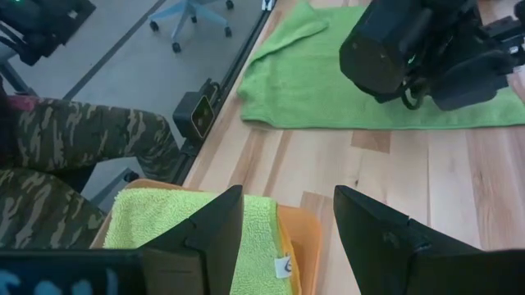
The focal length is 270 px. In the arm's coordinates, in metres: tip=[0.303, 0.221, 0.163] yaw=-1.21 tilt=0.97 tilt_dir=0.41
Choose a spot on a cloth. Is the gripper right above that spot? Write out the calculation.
Cloth: pixel (298, 93)
Spot straight below the gripper: (288, 262)
Offset right in the image ≈ 0.027 m
Offset up in the image ≈ 0.244 m
Image right, in the arm's axes = (cos(yaw), sin(yaw)) = (cos(-1.21), sin(-1.21)) = (0.353, -0.936)
Image up, in the arm's axes = (-sin(yaw), cos(yaw)) = (0.936, 0.353)
Move = offset right × image right + offset up × image up = 0.027 × (0.353, -0.936) + 0.244 × (0.936, 0.353) = (0.238, 0.061) m
Target = tip + move = (0.303, 0.221) + (0.238, 0.061) = (0.541, 0.282) m
Length of the move = √(0.238² + 0.061²) = 0.246 m
Lined up (within 0.02 m)? 0.246 ≥ 0.02, so no
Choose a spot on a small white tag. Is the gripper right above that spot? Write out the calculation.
Small white tag: pixel (283, 262)
Spot straight below the gripper: (288, 262)
Offset right in the image ≈ -0.005 m
Offset up in the image ≈ -0.001 m
Image right, in the arm's axes = (cos(yaw), sin(yaw)) = (cos(-1.21), sin(-1.21)) = (0.353, -0.936)
Image up, in the arm's axes = (-sin(yaw), cos(yaw)) = (0.936, 0.353)
Move = offset right × image right + offset up × image up = -0.005 × (0.353, -0.936) + (-0.001) × (0.936, 0.353) = (-0.003, 0.004) m
Target = tip + move = (0.303, 0.221) + (-0.003, 0.004) = (0.300, 0.225) m
Length of the move = √((-0.003)² + 0.004²) = 0.005 m
Lined up (within 0.02 m)? 0.005 < 0.02, so yes
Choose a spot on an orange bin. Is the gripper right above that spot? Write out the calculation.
Orange bin: pixel (299, 221)
Spot straight below the gripper: (288, 262)
Offset right in the image ≈ 0.011 m
Offset up in the image ≈ 0.033 m
Image right, in the arm's axes = (cos(yaw), sin(yaw)) = (cos(-1.21), sin(-1.21)) = (0.353, -0.936)
Image up, in the arm's axes = (-sin(yaw), cos(yaw)) = (0.936, 0.353)
Move = offset right × image right + offset up × image up = 0.011 × (0.353, -0.936) + 0.033 × (0.936, 0.353) = (0.035, 0.001) m
Target = tip + move = (0.303, 0.221) + (0.035, 0.001) = (0.338, 0.222) m
Length of the move = √(0.035² + 0.001²) = 0.035 m
Lined up (within 0.02 m)? 0.035 ≥ 0.02, so no
